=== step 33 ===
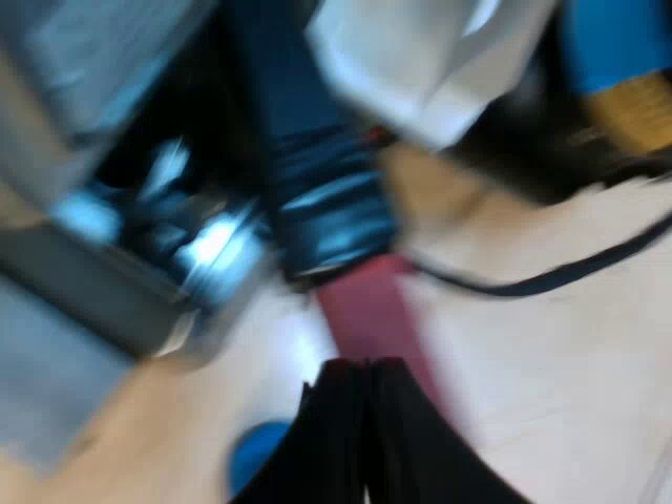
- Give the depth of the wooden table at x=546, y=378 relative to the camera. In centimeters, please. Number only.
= 34.0
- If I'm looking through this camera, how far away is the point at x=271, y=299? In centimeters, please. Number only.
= 31.7
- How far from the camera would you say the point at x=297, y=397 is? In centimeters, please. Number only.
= 31.3
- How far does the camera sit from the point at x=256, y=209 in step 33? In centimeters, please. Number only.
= 26.4
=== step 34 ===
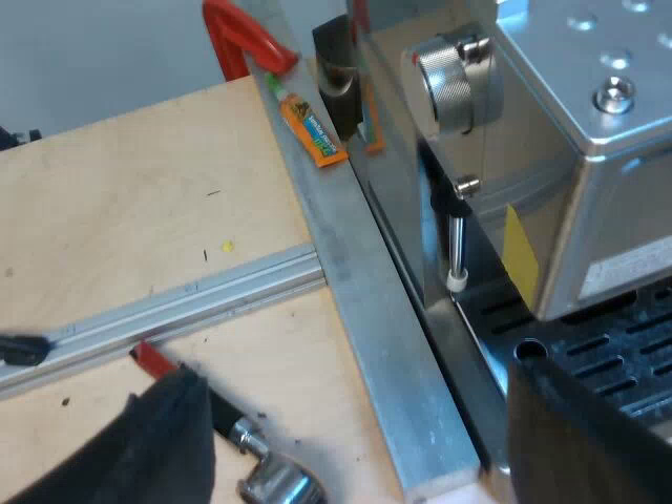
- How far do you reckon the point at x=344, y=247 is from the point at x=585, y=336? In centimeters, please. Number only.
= 18.4
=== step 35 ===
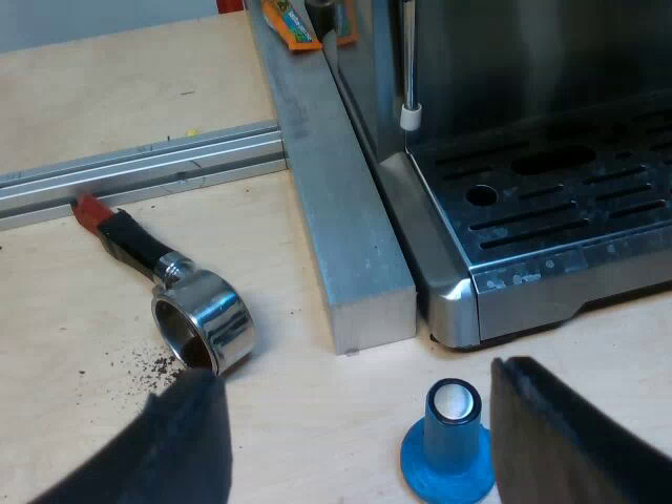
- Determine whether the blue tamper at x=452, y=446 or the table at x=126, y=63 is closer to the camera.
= blue tamper
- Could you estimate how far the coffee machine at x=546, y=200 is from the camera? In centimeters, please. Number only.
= 39.1
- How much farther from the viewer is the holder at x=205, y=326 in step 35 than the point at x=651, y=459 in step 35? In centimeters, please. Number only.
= 26.9
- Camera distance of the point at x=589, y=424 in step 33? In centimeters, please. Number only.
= 34.1
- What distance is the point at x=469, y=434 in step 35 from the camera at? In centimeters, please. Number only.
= 29.4
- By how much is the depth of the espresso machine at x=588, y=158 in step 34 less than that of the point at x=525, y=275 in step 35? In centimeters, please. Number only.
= 18.6
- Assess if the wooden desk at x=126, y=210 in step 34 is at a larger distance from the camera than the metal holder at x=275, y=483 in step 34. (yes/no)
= yes
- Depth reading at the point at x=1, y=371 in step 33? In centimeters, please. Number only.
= 24.2
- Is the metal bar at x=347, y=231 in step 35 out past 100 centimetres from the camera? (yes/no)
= no
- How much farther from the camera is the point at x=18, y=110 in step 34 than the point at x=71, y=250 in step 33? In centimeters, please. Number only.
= 67.1
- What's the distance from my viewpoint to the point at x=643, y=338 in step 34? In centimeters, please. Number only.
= 41.5
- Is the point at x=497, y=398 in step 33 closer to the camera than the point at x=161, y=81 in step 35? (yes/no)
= yes
